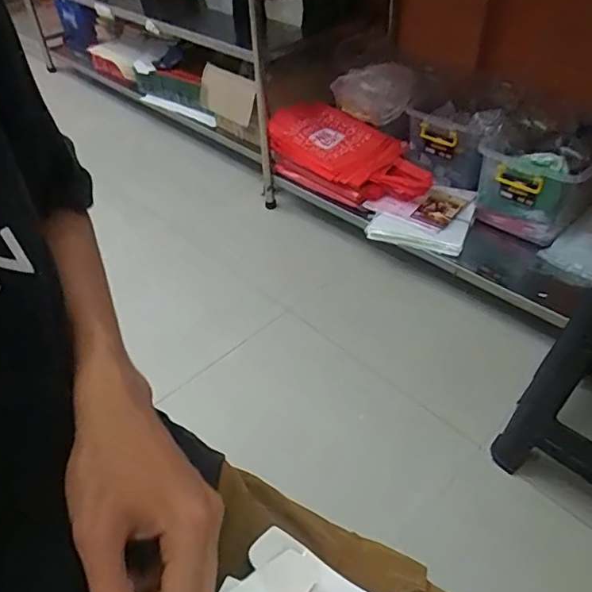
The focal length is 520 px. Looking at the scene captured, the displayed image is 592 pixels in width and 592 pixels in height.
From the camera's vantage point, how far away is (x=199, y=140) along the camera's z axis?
6.837 feet

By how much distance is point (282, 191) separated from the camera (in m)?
1.77

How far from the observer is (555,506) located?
1.07 m

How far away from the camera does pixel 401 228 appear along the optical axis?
4.695ft

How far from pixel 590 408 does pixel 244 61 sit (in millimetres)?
1466

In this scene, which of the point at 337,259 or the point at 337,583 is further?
the point at 337,259

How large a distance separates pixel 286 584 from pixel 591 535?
0.94 metres

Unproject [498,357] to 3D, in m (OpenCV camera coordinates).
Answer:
(0.513, 0.155, 1.341)

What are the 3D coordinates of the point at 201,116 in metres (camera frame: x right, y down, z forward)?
(-0.376, -0.719, 2.047)

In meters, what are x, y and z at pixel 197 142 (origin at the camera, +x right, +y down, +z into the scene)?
(-0.399, -0.626, 2.087)

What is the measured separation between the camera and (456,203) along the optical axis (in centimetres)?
143.9

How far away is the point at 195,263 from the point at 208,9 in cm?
127.8

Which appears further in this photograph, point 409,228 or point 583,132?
point 583,132

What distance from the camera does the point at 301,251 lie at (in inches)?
71.18

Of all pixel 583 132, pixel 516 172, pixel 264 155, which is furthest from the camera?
pixel 264 155

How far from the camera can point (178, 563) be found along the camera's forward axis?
27.6 cm

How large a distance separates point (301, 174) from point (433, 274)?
0.54 metres

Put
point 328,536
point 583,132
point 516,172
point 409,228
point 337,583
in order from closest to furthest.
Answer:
1. point 337,583
2. point 328,536
3. point 516,172
4. point 409,228
5. point 583,132

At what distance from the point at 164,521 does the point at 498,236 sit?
1.39 m

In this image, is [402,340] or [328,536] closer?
[328,536]

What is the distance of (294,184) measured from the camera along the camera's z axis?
66.58 inches

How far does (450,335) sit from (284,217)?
2.362ft

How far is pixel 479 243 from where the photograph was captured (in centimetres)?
152.1
